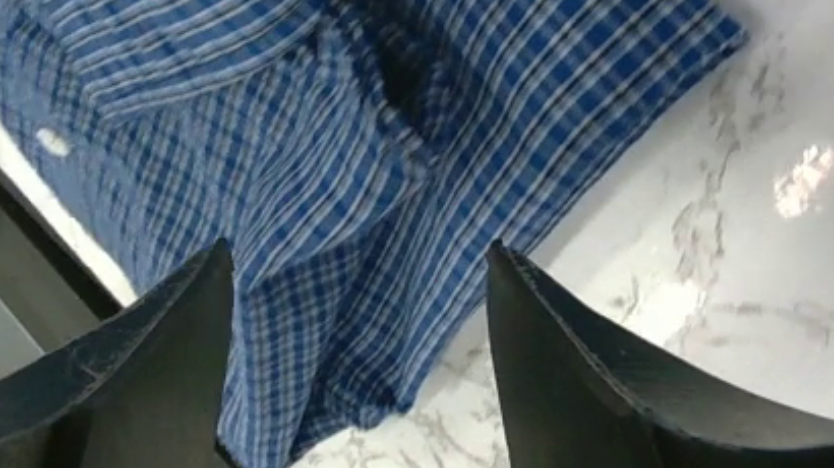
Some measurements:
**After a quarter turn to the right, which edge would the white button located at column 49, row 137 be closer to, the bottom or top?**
top

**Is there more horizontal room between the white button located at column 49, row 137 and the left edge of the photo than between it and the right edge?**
no

